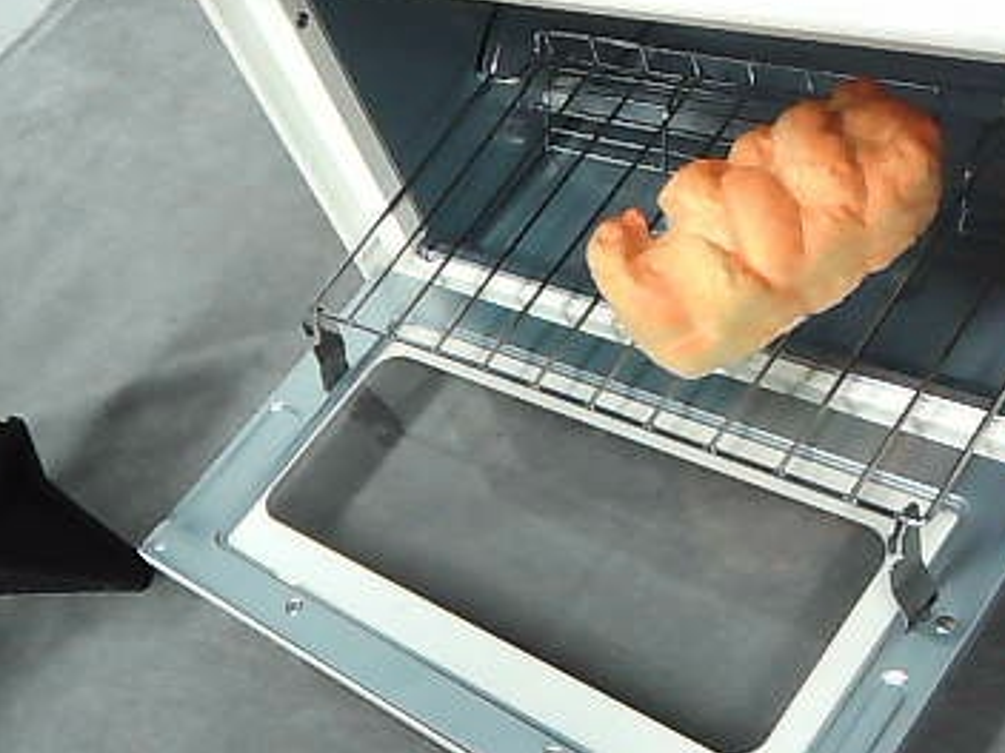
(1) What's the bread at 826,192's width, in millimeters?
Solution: Approximately 56 millimeters
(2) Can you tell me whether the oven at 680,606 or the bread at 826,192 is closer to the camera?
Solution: The bread
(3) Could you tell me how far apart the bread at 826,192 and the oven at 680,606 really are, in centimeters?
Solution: Approximately 15.3 centimeters
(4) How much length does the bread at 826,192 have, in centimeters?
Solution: Approximately 10.3 centimeters
